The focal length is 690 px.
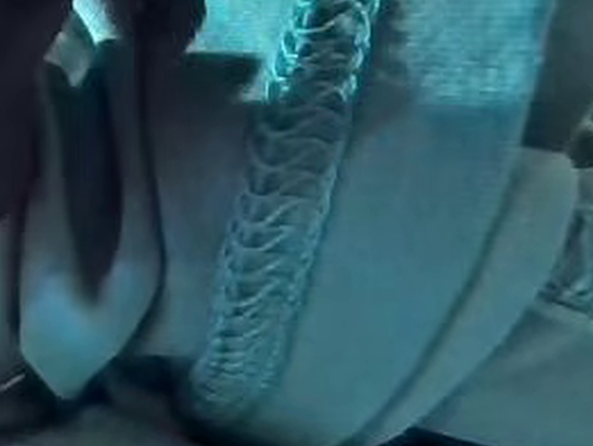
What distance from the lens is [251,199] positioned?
7.9 centimetres

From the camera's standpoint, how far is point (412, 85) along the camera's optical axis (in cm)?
7.8

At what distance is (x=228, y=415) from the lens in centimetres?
8.9

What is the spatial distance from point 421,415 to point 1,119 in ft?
0.21

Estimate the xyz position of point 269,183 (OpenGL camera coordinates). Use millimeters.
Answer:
(-3, 5, -78)

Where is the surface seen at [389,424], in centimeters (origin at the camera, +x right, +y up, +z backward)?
(1.1, -2.5, -9.4)

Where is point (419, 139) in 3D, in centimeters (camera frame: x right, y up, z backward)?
(1.3, 0.9, -7.9)

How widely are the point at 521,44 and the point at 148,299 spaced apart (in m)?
0.05

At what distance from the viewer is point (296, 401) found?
89 millimetres

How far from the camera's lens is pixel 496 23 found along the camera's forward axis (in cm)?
8.2

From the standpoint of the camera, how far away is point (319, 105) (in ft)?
0.25

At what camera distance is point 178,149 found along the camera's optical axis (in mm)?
78

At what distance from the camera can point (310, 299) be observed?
8.5 cm

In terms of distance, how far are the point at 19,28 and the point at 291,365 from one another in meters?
0.05

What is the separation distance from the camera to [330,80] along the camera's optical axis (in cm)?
7.8
